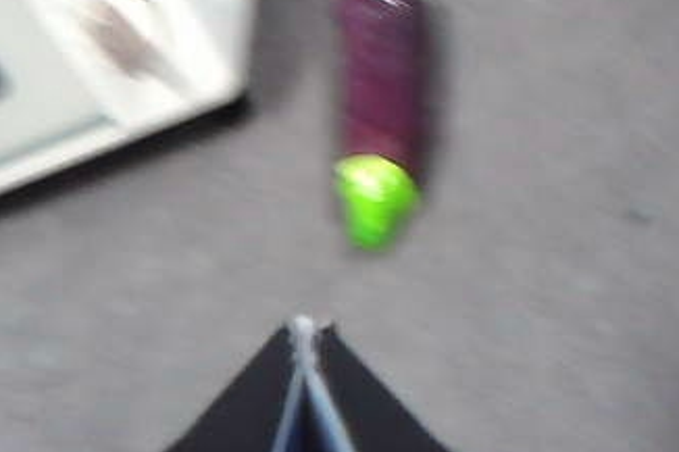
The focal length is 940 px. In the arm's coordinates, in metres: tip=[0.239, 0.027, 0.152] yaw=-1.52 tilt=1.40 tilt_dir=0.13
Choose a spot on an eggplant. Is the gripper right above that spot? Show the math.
Eggplant: at (380, 96)
Spot straight below the gripper: below the image
Error right in the image ≈ -0.008 m
Error up in the image ≈ 0.234 m
Image right, in the arm's axes = (cos(yaw), sin(yaw)) = (cos(-1.52), sin(-1.52)) = (0.051, -0.999)
Image up, in the arm's axes = (-sin(yaw), cos(yaw)) = (0.999, 0.051)
Move = error right × image right + error up × image up = -0.008 × (0.051, -0.999) + 0.234 × (0.999, 0.051) = (0.233, 0.020) m
Goal = tip + move = (0.239, 0.027) + (0.233, 0.020) = (0.472, 0.047) m
Distance to move = √(0.233² + 0.020²) = 0.234 m
Lined up (within 0.02 m)? 0.234 ≥ 0.02, so no
